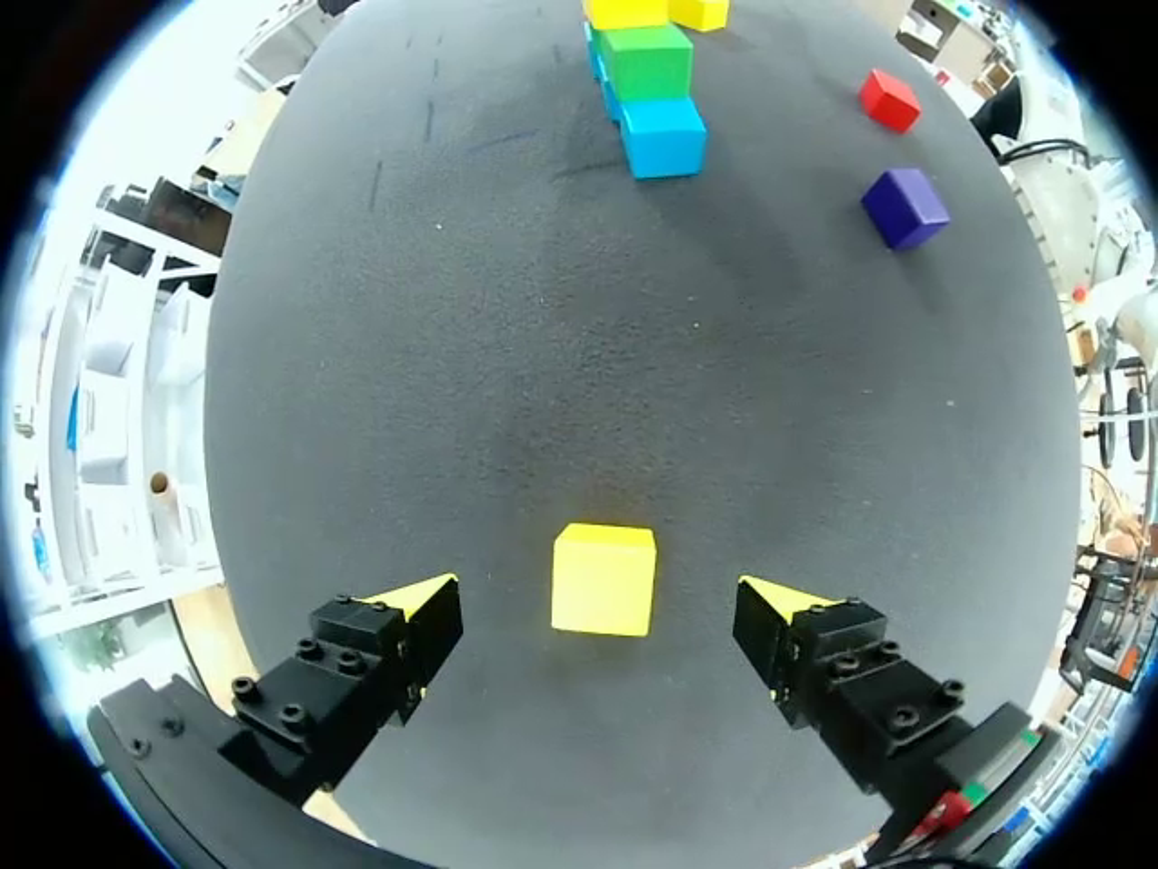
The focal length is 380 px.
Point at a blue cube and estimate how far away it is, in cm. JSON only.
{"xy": [664, 134], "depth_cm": 11.0}
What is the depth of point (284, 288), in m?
0.156
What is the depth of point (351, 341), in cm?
15.0
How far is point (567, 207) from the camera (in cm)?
14.1
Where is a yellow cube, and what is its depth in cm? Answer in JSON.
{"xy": [605, 562], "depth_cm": 10.8}
